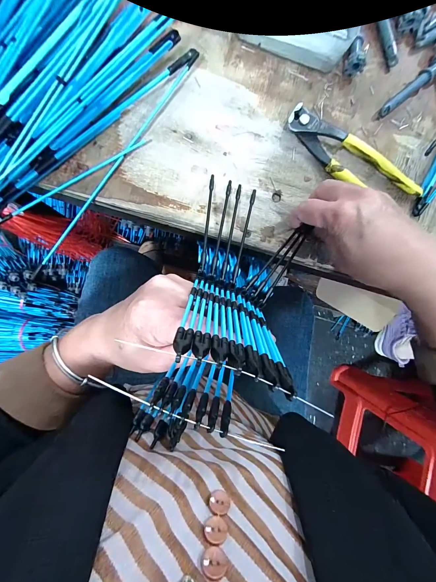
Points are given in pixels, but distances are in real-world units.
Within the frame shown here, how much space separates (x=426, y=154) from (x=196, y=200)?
0.27 m

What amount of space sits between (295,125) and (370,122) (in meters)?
0.10

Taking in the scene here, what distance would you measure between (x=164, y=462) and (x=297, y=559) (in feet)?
0.28

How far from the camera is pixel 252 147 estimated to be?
27.5cm

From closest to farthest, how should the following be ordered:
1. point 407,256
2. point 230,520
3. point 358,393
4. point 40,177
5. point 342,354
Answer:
point 230,520 < point 407,256 < point 40,177 < point 358,393 < point 342,354

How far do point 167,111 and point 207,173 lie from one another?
0.07m

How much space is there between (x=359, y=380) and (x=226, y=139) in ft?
3.52

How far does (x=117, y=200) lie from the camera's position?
253 mm

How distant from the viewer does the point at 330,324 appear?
3.640 ft

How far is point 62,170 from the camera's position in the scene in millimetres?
246

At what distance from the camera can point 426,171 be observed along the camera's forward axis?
302mm

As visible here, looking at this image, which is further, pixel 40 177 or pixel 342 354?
pixel 342 354

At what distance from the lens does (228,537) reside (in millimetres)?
137

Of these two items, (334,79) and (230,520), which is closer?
(230,520)

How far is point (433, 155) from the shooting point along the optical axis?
0.30 metres

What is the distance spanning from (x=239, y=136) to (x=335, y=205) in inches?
5.28

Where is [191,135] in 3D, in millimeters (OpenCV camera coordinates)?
(-27, -156, 266)

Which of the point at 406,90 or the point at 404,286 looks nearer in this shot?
the point at 404,286

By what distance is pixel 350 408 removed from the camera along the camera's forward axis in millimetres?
969

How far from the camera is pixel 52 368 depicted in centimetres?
20.4

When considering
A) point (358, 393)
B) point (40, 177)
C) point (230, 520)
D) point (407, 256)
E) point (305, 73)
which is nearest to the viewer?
point (230, 520)

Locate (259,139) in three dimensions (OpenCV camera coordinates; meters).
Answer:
(0.043, -0.158, 0.277)

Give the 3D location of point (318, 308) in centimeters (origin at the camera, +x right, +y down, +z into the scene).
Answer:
(41.5, 7.0, 109.3)
